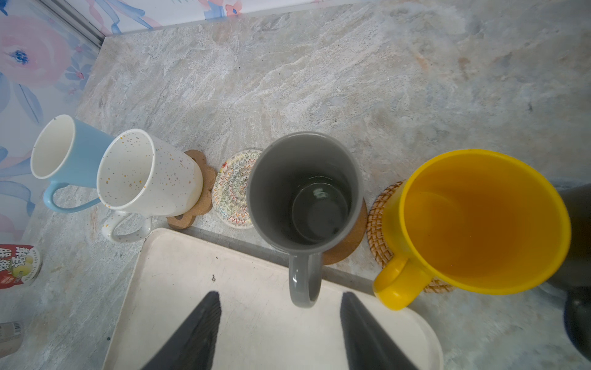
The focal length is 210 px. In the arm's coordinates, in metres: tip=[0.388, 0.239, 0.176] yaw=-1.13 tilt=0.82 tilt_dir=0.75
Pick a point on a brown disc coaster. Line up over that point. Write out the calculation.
Brown disc coaster: at (384, 253)
Where the gripper would land: (300, 287)
Gap right in the picture ≈ 0.070 m
Gap up in the picture ≈ 0.020 m
Picture right, in the arm's axes = (cos(yaw), sin(yaw)) = (cos(-1.13), sin(-1.13)) = (0.427, -0.904)
Picture up, in the arm's axes = (-sin(yaw), cos(yaw)) = (0.904, 0.427)
Move = gap right × picture right + gap up × picture up = 0.070 × (0.427, -0.904) + 0.020 × (0.904, 0.427) = (0.048, -0.055) m
Goal = tip + move = (0.388, 0.239) + (0.048, -0.055) = (0.436, 0.184) m
Length of the move = √(0.048² + (-0.055)²) = 0.073 m
Lined up before moving (within 0.02 m)? 0.073 ≥ 0.02, so no
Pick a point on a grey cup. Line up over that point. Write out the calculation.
Grey cup: at (304, 189)
Where the gripper would land: (300, 287)
Gap right in the picture ≈ -0.010 m
Gap up in the picture ≈ 0.090 m
Picture right, in the arm's axes = (cos(yaw), sin(yaw)) = (cos(-1.13), sin(-1.13)) = (0.427, -0.904)
Picture up, in the arm's axes = (-sin(yaw), cos(yaw)) = (0.904, 0.427)
Move = gap right × picture right + gap up × picture up = -0.010 × (0.427, -0.904) + 0.090 × (0.904, 0.427) = (0.077, 0.047) m
Goal = tip + move = (0.388, 0.239) + (0.077, 0.047) = (0.465, 0.286) m
Length of the move = √(0.077² + 0.047²) = 0.090 m
Lined up before moving (within 0.02 m)? 0.090 ≥ 0.02, so no
